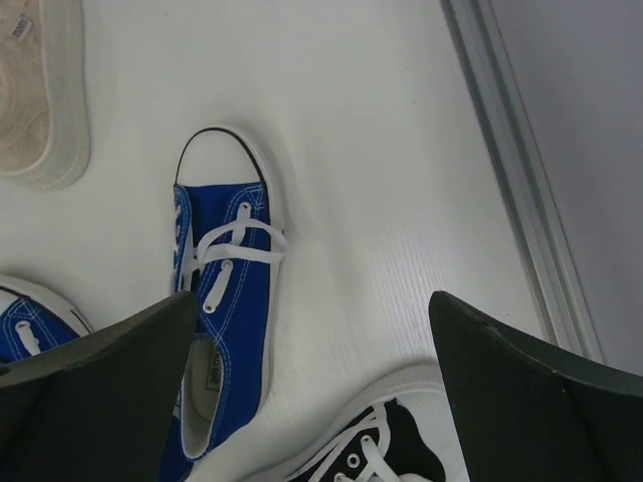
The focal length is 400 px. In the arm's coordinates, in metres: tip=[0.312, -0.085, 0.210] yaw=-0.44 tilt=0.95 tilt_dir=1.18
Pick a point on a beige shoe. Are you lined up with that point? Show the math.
Beige shoe: at (43, 114)
Going straight down, the gripper lands at: (329, 284)
Gap right in the picture: about -0.226 m
Gap up in the picture: about 0.136 m
Picture right, in the arm's axes = (cos(yaw), sin(yaw)) = (cos(-0.44), sin(-0.44)) = (0.905, -0.426)
Picture up, in the arm's axes = (-sin(yaw), cos(yaw)) = (0.426, 0.905)
Move = gap right * picture right + gap up * picture up = -0.226 * (0.905, -0.426) + 0.136 * (0.426, 0.905) = (-0.147, 0.219) m
New position = tip + move = (0.312, -0.085) + (-0.147, 0.219) = (0.165, 0.134) m
Distance to move = sqrt((-0.147)^2 + 0.219^2) = 0.264 m
Lined up (within 0.02 m)? 0.264 >= 0.02, so no
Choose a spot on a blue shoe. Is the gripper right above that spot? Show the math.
Blue shoe: at (231, 241)
Going straight down, the gripper lands at: (329, 284)
Gap right in the picture: about -0.072 m
Gap up in the picture: about 0.033 m
Picture right, in the arm's axes = (cos(yaw), sin(yaw)) = (cos(-0.44), sin(-0.44)) = (0.905, -0.426)
Picture up, in the arm's axes = (-sin(yaw), cos(yaw)) = (0.426, 0.905)
Move = gap right * picture right + gap up * picture up = -0.072 * (0.905, -0.426) + 0.033 * (0.426, 0.905) = (-0.051, 0.061) m
New position = tip + move = (0.312, -0.085) + (-0.051, 0.061) = (0.261, -0.024) m
Distance to move = sqrt((-0.051)^2 + 0.061^2) = 0.080 m
Lined up (within 0.02 m)? 0.080 >= 0.02, so no
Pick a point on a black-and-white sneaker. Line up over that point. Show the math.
Black-and-white sneaker: at (394, 434)
Going straight down, the gripper lands at: (329, 284)
Gap right in the picture: about 0.051 m
Gap up in the picture: about -0.113 m
Picture right, in the arm's axes = (cos(yaw), sin(yaw)) = (cos(-0.44), sin(-0.44)) = (0.905, -0.426)
Picture up, in the arm's axes = (-sin(yaw), cos(yaw)) = (0.426, 0.905)
Move = gap right * picture right + gap up * picture up = 0.051 * (0.905, -0.426) + (-0.113) * (0.426, 0.905) = (-0.002, -0.124) m
New position = tip + move = (0.312, -0.085) + (-0.002, -0.124) = (0.310, -0.209) m
Distance to move = sqrt((-0.002)^2 + (-0.124)^2) = 0.124 m
Lined up before moving (within 0.02 m)? 0.124 >= 0.02, so no
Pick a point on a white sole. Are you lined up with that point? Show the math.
White sole: at (63, 161)
Going straight down, the gripper lands at: (329, 284)
Gap right in the picture: about -0.227 m
Gap up in the picture: about 0.106 m
Picture right, in the arm's axes = (cos(yaw), sin(yaw)) = (cos(-0.44), sin(-0.44)) = (0.905, -0.426)
Picture up, in the arm's axes = (-sin(yaw), cos(yaw)) = (0.426, 0.905)
Move = gap right * picture right + gap up * picture up = -0.227 * (0.905, -0.426) + 0.106 * (0.426, 0.905) = (-0.160, 0.193) m
New position = tip + move = (0.312, -0.085) + (-0.160, 0.193) = (0.152, 0.108) m
Distance to move = sqrt((-0.160)^2 + 0.193^2) = 0.251 m
Lined up (within 0.02 m)? 0.251 >= 0.02, so no
